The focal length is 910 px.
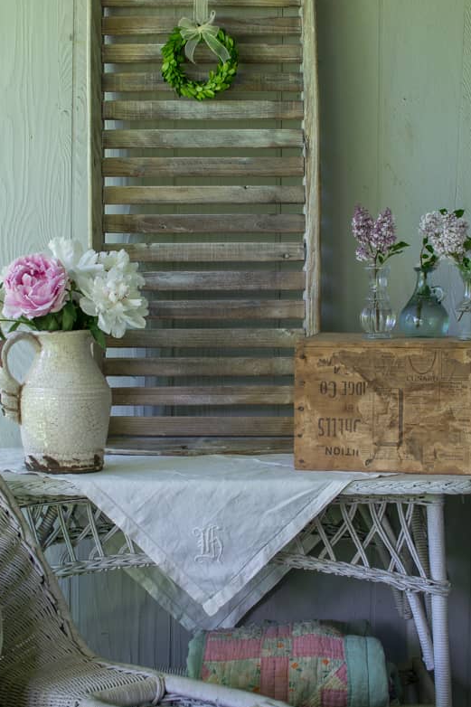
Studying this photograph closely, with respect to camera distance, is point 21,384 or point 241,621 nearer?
point 21,384

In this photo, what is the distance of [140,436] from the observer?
186 cm

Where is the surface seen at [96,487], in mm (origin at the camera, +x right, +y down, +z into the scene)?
(-236, 227, 1542)

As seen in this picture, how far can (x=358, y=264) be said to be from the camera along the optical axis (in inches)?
76.6

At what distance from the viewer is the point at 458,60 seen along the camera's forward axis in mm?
1918

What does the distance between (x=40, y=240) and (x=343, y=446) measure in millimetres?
810

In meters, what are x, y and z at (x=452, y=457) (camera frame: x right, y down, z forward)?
(0.37, 0.18, 1.57)

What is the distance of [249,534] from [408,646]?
0.62 m

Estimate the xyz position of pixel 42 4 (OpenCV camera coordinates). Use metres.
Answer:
(-0.41, -0.75, 1.93)

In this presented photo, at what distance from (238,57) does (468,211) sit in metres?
0.58

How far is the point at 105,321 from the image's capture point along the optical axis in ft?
5.05

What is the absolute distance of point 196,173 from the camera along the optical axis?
1865mm

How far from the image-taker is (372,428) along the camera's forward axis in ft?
5.21

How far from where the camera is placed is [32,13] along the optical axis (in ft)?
6.32

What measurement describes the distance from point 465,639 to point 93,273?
3.70ft

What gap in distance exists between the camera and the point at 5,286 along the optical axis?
5.00ft

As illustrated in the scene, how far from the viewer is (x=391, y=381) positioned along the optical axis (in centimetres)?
158

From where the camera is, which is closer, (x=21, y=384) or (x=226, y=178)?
(x=21, y=384)

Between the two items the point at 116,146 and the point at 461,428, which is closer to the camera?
the point at 461,428

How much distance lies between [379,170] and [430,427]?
63cm

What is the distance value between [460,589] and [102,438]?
2.89ft
